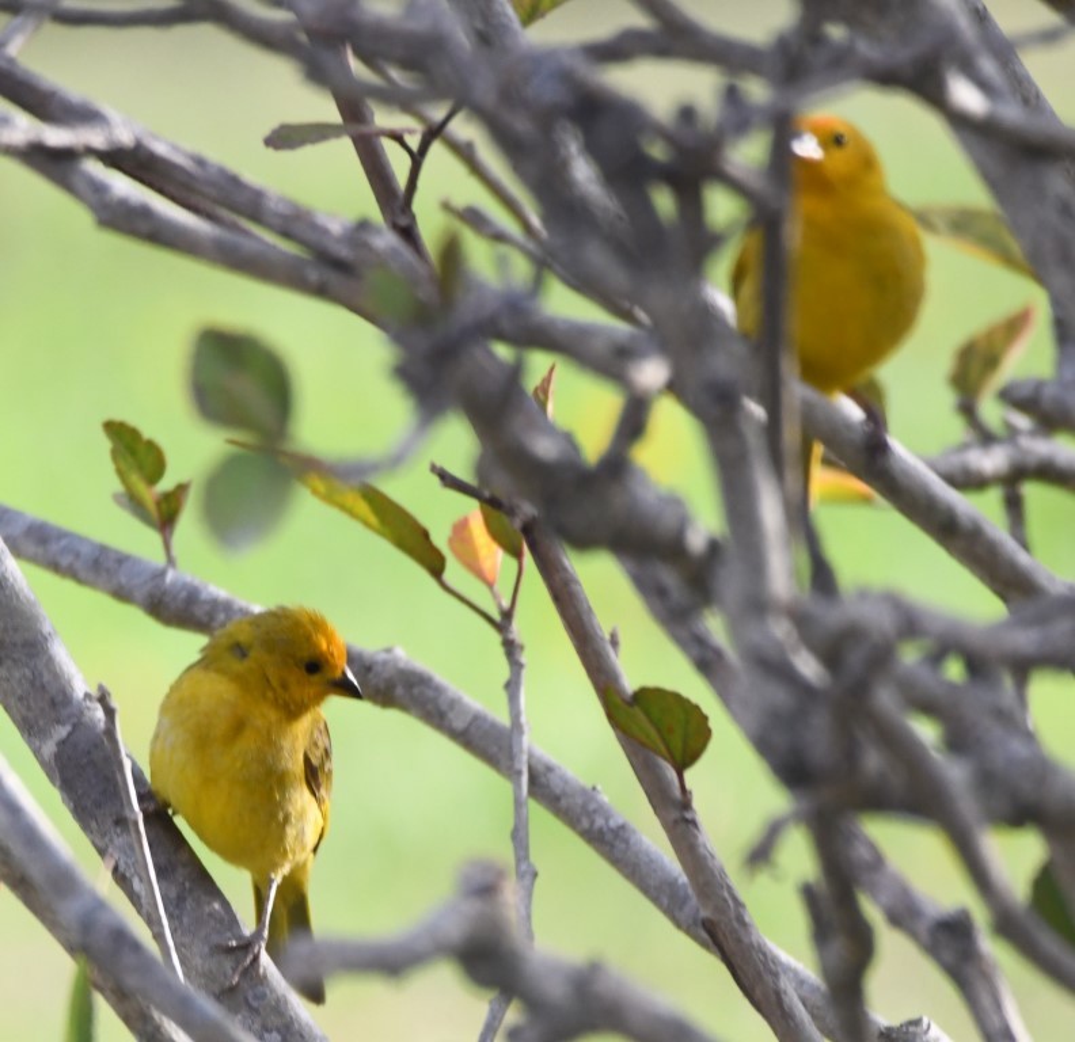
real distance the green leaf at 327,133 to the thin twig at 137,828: 8in.
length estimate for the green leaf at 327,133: 2in.
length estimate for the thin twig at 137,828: 3in.
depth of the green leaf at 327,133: 32in.
